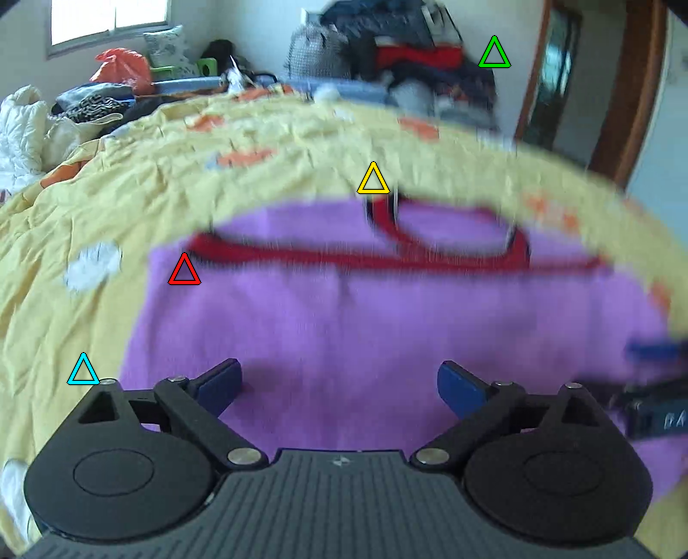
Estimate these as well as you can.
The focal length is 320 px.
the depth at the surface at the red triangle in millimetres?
~203 millimetres.
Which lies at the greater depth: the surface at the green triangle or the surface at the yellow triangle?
The surface at the green triangle.
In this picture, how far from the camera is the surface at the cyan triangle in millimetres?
~152 millimetres.
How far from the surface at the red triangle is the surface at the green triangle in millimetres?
~2472 millimetres.
